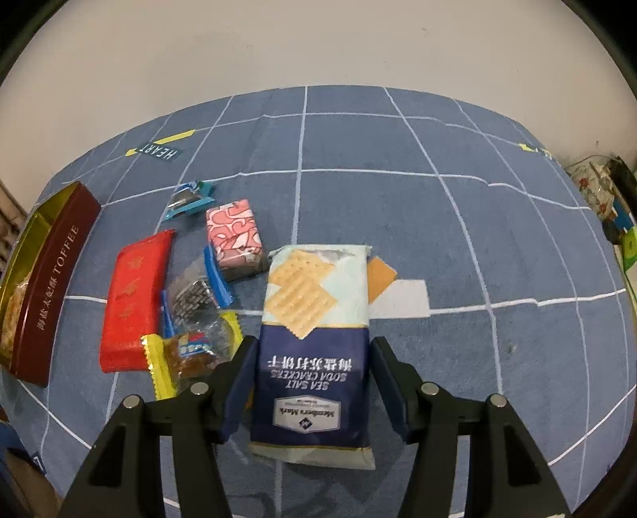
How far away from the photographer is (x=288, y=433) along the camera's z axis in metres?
0.093

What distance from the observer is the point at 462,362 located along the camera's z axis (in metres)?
0.117

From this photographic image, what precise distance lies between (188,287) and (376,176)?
16.7 centimetres

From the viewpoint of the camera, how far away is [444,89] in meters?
0.289

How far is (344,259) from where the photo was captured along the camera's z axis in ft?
0.426

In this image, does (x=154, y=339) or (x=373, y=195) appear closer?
(x=154, y=339)

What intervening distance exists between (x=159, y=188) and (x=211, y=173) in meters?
0.063

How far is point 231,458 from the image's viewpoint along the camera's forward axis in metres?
0.099

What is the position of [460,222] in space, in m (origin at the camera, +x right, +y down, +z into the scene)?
(0.114, -0.041, 0.164)

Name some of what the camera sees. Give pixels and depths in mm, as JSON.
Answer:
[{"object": "soda cracker pack", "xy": [315, 339], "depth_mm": 110}, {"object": "pink packet", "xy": [235, 235], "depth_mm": 138}, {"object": "red packet", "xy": [131, 303], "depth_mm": 132}, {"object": "yellow-edged candy", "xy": [191, 351], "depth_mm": 106}]

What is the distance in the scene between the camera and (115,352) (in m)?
0.116

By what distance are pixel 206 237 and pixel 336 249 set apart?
0.101 meters

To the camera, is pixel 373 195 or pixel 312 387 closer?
pixel 312 387

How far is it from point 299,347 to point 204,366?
5.0cm

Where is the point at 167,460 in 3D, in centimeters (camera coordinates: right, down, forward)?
(-8.7, 11.0, 9.4)

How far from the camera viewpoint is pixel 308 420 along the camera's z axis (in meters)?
0.095

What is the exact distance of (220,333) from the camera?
12.7cm

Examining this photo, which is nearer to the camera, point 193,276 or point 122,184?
point 193,276
